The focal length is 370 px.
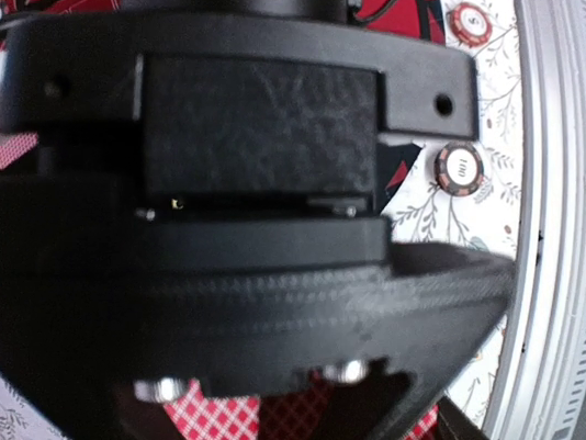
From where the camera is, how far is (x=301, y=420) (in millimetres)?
64

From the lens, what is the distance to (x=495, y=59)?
0.886 feet

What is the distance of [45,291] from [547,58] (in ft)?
1.300

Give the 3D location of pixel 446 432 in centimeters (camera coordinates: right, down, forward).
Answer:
(3.2, 4.5, 6.5)

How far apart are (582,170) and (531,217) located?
0.281ft

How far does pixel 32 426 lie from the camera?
0.729 ft

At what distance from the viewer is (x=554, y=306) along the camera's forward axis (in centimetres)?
27.7

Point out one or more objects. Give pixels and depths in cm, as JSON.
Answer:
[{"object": "red-backed card", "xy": [229, 436], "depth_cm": 6.1}]

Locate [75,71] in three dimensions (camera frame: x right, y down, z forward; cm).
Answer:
(-2.3, -1.5, 3.2)

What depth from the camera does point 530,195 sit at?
27.2 cm

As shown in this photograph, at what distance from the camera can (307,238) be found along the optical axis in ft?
0.113

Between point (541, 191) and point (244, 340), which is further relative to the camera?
point (541, 191)

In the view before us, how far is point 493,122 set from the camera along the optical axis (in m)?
0.269

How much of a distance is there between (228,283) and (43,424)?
0.316 m

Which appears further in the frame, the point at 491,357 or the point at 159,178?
the point at 491,357

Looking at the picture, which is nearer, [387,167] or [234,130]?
[234,130]

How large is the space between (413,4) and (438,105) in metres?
0.277

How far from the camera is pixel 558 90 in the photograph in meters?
0.278
